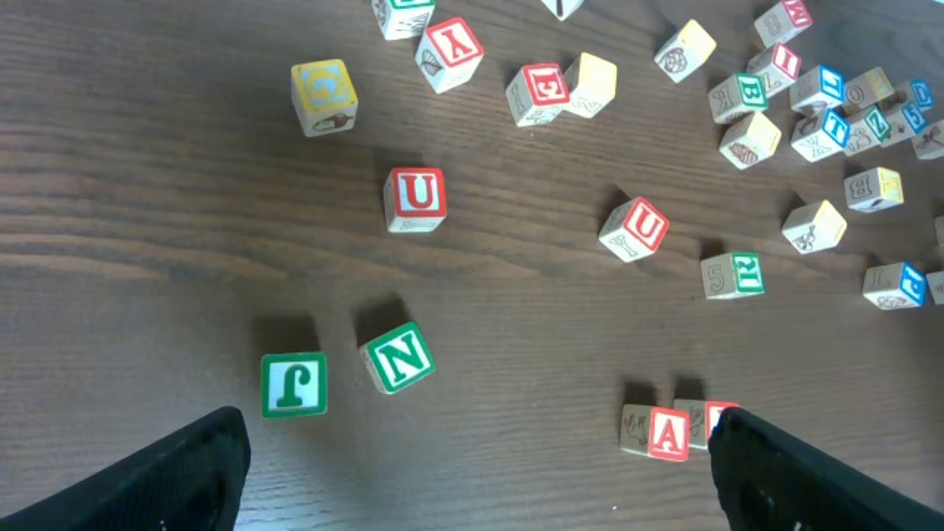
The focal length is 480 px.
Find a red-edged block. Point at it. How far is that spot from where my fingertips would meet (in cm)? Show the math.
Where the fingertips would meet: at (470, 436), depth ≈ 9.5 cm
Red-edged block: at (670, 421), depth ≈ 30.0 cm
Forward = object depth − fingertip depth = 30.0 − 9.5 = 20.5 cm
Right of the fingertips ≈ 12.4 cm
Down from the fingertips ≈ 6.3 cm
Straight-line distance = √(forward² + right² + down²) = √(20.5² + 12.4² + 6.3²) = 24.8 cm
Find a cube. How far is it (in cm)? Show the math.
Position in the image: (322, 87)
Edge pixels: (317, 62), (331, 133)
Size in pixels = √((331 − 317)² + (133 − 62)²) = 72 px
True size ≈ 4.0 cm
Distance from the camera = focal length × true size / size in pixels = 480 × 4.0 / 72 = 26.7 cm
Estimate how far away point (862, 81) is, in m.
0.461
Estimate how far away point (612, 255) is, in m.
0.349
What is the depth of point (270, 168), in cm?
28.1
